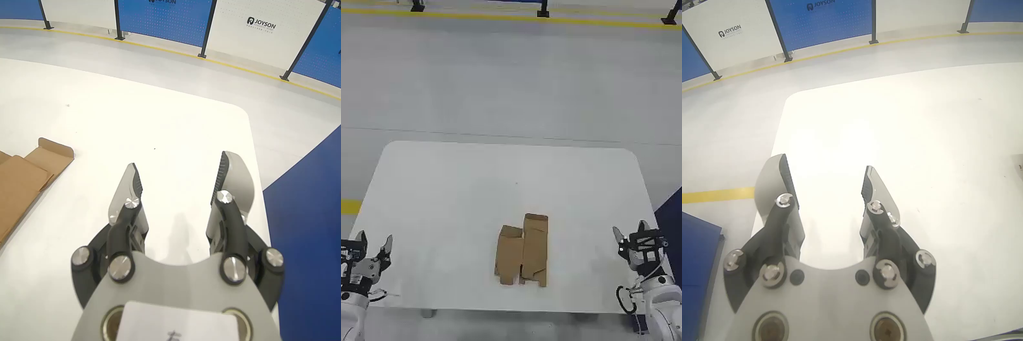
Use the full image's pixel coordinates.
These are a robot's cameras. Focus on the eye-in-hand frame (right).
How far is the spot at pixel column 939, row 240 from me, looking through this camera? 227 millimeters.
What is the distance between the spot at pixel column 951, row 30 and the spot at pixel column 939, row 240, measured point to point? 3649 millimeters.
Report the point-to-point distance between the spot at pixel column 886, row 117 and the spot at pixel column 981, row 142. 200 millimeters.
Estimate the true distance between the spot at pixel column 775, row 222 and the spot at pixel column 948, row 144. 355 millimeters.
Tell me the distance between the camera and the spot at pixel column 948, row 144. 331 millimeters.
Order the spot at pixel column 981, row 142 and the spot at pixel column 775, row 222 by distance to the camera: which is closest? The spot at pixel column 775, row 222.
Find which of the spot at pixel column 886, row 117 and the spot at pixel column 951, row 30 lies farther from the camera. The spot at pixel column 951, row 30.
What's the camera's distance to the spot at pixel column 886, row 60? 2197 millimeters.
